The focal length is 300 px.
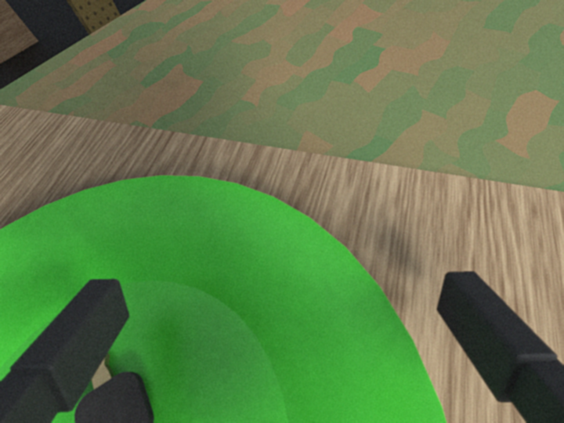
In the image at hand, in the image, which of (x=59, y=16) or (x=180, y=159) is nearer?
(x=180, y=159)

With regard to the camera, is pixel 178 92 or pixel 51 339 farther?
pixel 178 92

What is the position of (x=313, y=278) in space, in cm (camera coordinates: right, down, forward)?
(1.1, 2.3, 10.2)

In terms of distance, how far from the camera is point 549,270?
0.11 m

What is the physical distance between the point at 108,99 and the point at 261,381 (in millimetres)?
179

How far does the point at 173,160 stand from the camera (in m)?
0.15

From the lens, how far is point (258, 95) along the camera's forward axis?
0.563ft

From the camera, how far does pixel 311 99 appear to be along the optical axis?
0.543 feet

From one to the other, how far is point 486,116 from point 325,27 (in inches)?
4.51

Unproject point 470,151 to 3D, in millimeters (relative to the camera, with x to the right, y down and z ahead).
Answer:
(86, -27, 138)

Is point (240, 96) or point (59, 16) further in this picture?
point (59, 16)

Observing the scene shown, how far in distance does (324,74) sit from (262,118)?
0.05 metres

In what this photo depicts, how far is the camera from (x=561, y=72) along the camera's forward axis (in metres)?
0.16

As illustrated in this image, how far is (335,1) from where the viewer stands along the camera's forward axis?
0.696ft

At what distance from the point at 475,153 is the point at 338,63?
0.299 feet

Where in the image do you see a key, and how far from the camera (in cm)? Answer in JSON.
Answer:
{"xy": [115, 399], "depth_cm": 9.5}

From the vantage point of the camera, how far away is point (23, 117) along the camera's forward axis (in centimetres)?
18.3

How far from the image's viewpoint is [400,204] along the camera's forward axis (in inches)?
5.01
